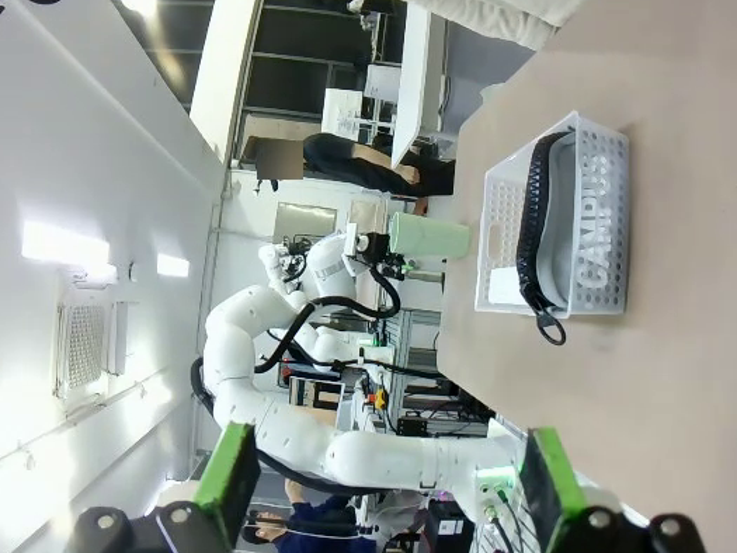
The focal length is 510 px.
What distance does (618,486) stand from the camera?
0.543 meters

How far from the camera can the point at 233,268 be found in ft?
21.190

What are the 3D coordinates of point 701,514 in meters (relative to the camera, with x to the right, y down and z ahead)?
(0.308, 0.216, 0.364)

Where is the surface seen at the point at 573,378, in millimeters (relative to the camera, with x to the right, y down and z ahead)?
(315, 155, 734)

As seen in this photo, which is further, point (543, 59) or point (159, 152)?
point (159, 152)

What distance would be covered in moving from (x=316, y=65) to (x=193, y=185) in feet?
7.109

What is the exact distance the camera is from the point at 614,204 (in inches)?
21.43

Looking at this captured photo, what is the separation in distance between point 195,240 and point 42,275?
10.588 ft

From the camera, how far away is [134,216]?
4677 mm

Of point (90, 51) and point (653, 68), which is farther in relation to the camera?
point (90, 51)

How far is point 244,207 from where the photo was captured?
6.383m

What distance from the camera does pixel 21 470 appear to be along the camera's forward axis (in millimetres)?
2678

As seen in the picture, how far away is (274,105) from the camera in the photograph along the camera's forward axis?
5.873m

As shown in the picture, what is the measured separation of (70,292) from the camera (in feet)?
11.701

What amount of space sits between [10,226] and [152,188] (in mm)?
2325

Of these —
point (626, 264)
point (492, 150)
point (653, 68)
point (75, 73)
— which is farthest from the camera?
point (75, 73)

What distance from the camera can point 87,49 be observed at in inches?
141.62

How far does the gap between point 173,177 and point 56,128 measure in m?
2.331

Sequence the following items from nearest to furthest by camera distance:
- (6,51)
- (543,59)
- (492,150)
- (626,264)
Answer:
(626,264)
(543,59)
(492,150)
(6,51)

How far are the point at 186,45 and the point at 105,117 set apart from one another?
5.915ft

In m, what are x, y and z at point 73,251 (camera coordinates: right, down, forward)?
(-2.343, -0.204, 3.618)

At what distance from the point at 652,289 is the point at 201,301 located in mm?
6500

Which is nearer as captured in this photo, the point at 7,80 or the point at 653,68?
the point at 653,68
